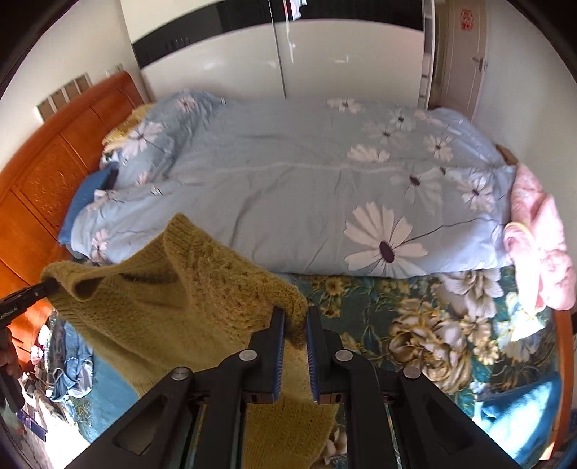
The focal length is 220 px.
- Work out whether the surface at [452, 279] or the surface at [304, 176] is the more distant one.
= surface at [304, 176]
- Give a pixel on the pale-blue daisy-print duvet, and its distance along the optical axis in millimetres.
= [307, 173], 571 millimeters
